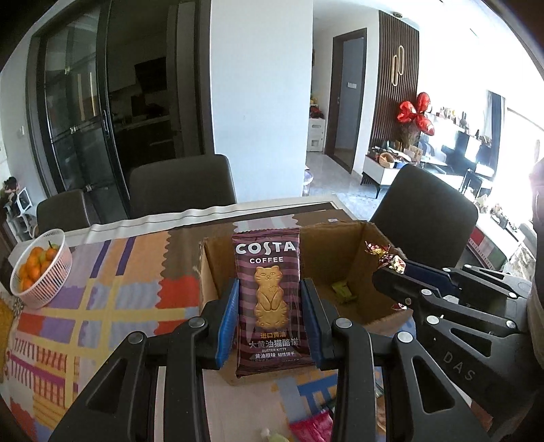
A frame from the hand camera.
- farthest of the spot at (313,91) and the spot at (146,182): the spot at (313,91)
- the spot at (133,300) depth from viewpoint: 0.32 m
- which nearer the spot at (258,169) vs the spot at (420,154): the spot at (258,169)
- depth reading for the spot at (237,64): 0.87 m
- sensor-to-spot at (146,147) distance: 2.65 m
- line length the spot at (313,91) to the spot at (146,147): 3.04 m
